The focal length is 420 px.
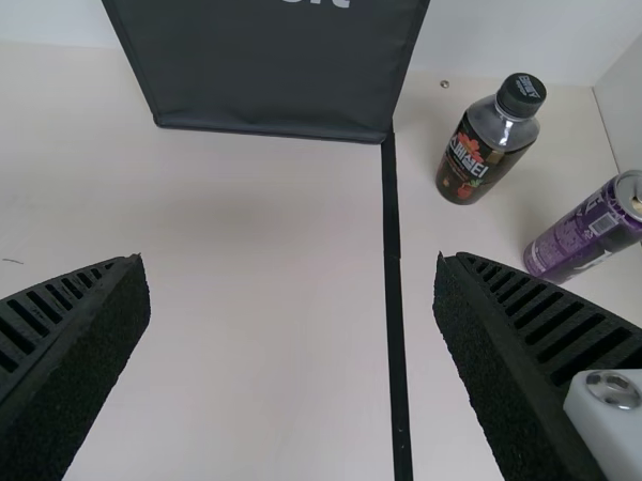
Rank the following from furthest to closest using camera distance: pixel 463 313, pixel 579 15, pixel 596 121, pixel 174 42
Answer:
pixel 596 121 → pixel 579 15 → pixel 174 42 → pixel 463 313

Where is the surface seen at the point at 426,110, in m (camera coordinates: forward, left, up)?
(0.567, -0.143, 0.176)

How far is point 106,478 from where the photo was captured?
366 millimetres

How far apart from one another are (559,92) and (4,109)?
0.74m

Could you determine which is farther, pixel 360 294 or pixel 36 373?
pixel 360 294

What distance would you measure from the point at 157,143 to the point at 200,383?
29.3cm

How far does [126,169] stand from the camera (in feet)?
1.63

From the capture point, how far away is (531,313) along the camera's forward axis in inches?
3.36

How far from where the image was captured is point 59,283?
94 mm

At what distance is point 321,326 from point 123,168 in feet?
0.98

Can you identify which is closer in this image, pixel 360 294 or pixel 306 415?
pixel 306 415

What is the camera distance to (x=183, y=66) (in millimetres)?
443

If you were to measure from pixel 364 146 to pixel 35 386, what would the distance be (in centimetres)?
49.8

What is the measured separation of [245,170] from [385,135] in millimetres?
180

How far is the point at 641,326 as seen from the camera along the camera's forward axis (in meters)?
0.46

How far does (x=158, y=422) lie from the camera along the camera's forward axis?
1.271 feet

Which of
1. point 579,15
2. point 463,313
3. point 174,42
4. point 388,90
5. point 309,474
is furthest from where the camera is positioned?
point 579,15

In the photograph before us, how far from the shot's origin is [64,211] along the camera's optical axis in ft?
1.54

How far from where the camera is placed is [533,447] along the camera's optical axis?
0.210 feet

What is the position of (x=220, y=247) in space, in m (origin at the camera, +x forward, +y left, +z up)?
(0.464, 0.110, -0.008)

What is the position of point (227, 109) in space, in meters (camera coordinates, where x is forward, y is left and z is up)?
(0.501, 0.112, 0.157)

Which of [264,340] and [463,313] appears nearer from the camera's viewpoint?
[463,313]

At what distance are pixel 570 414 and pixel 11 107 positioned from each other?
660 mm
